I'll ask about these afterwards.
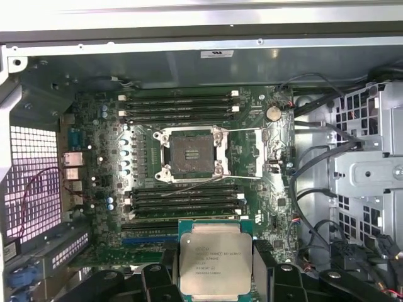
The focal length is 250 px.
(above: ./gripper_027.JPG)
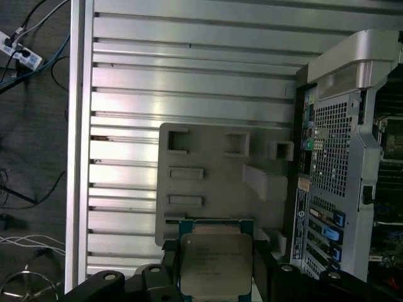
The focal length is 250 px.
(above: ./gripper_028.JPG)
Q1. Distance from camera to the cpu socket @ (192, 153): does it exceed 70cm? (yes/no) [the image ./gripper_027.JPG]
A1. No.

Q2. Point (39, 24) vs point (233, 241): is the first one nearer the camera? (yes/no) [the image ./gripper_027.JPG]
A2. No.

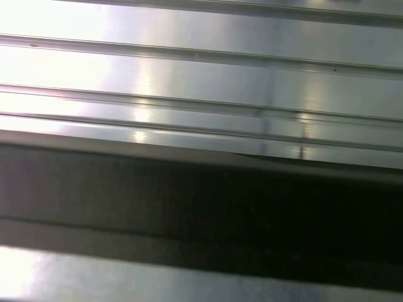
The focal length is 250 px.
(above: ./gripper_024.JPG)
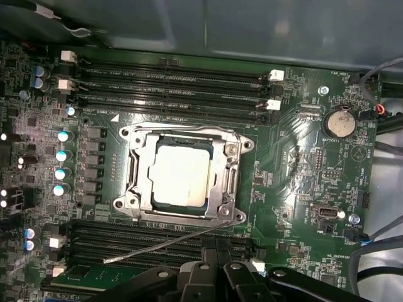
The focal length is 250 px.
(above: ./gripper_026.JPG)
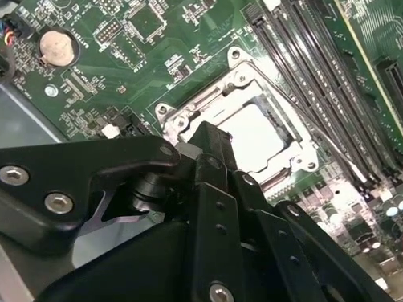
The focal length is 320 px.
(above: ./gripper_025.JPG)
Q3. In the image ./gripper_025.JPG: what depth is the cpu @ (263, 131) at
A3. The distance between the lens and the cpu @ (263, 131) is 20.5cm.

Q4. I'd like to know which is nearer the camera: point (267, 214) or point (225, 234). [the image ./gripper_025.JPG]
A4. Of point (225, 234) and point (267, 214), the one nearer the lens is point (225, 234).

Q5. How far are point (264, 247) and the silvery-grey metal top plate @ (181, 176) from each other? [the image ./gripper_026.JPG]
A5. The straight-line distance between point (264, 247) and the silvery-grey metal top plate @ (181, 176) is 8.6cm.

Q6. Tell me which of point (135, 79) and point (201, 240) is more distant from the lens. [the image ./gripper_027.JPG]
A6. Of point (135, 79) and point (201, 240), the one with the larger depth is point (135, 79).

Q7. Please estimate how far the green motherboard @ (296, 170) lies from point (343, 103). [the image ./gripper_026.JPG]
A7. A string stretched from the green motherboard @ (296, 170) to point (343, 103) would measure 6.3cm.

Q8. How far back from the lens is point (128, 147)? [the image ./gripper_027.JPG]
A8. Measured from the camera, point (128, 147) is 34.2cm away.

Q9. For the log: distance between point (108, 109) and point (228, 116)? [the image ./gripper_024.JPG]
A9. A string stretched from point (108, 109) to point (228, 116) would measure 9.5cm.

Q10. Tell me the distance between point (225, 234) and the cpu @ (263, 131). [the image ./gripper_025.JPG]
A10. The 3D distance between point (225, 234) and the cpu @ (263, 131) comes to 13.2cm.

